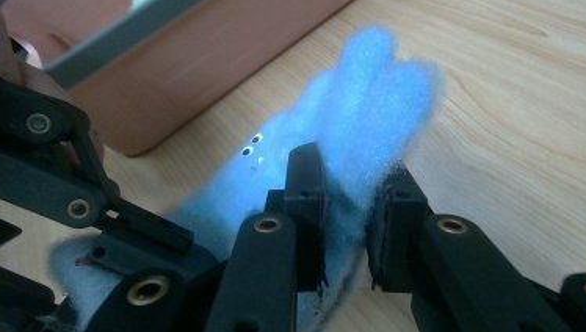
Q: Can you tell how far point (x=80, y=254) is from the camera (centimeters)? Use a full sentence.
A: Point (x=80, y=254) sits 7.7 centimeters from the camera.
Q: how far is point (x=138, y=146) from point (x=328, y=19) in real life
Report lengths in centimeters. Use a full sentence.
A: distance from point (x=328, y=19) to point (x=138, y=146) is roughly 17.6 centimeters
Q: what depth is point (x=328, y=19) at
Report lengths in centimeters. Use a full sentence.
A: Measured from the camera, point (x=328, y=19) is 27.3 centimeters away.
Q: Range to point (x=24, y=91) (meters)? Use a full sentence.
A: Point (x=24, y=91) appears at a camera distance of 0.081 meters.
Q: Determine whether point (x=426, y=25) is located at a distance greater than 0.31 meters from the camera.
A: Nope
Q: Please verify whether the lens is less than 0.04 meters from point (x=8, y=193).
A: Nope
